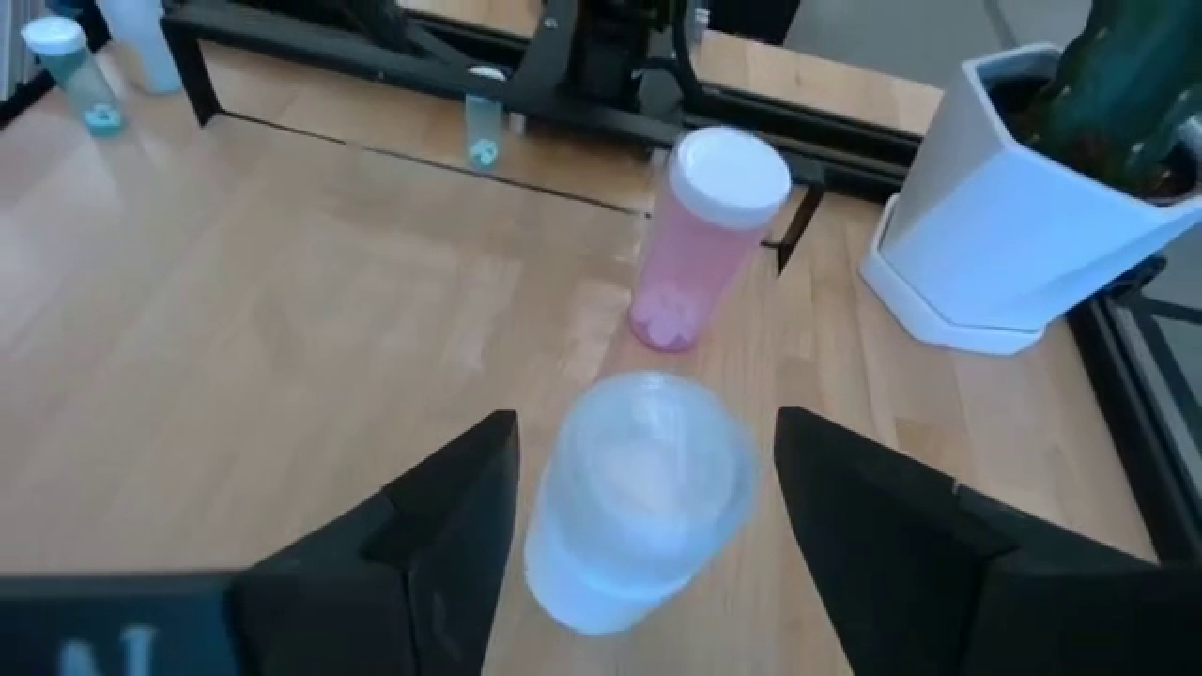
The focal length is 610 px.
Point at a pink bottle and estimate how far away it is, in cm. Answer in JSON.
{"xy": [724, 188], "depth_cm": 13.0}
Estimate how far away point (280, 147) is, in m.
0.402
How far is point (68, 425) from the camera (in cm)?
28.1
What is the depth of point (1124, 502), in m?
0.351
